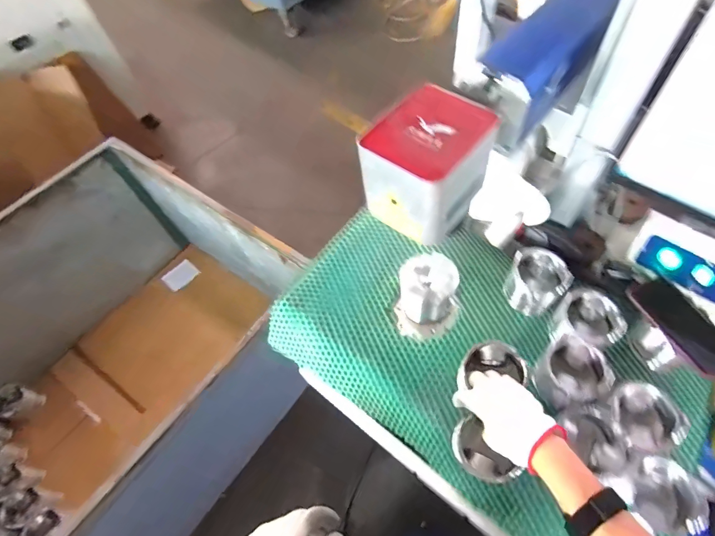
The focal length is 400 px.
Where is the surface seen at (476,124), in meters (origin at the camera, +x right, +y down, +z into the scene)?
(0.118, -0.141, 0.385)

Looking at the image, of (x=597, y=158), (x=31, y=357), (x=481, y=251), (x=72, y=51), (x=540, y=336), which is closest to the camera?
(x=597, y=158)

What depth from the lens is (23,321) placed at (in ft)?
3.94

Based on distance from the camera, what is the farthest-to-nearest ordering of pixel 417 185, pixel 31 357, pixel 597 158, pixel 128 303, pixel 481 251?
1. pixel 128 303
2. pixel 31 357
3. pixel 481 251
4. pixel 597 158
5. pixel 417 185

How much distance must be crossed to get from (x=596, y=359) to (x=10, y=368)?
1509mm

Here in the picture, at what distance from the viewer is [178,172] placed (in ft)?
7.10

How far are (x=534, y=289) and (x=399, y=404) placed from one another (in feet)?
1.00

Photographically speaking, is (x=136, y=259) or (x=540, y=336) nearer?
(x=540, y=336)

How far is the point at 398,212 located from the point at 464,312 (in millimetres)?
368

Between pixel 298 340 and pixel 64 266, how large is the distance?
86.6cm

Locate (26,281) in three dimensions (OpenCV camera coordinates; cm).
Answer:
(-85.2, 3.6, 114.0)

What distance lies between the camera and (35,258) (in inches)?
44.43

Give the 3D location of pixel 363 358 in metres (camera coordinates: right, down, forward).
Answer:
(0.014, 0.157, 0.694)

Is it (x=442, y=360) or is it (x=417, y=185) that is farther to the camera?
(x=442, y=360)

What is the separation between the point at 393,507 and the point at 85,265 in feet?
3.98

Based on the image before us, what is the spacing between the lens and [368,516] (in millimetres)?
1277

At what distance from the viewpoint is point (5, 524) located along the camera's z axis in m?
1.07

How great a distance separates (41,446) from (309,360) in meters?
1.05

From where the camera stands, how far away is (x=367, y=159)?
0.39 metres

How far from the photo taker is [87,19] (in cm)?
188.3

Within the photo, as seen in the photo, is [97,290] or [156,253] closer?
[97,290]

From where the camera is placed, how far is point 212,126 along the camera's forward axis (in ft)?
7.32

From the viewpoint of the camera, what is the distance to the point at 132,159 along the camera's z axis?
1234 mm
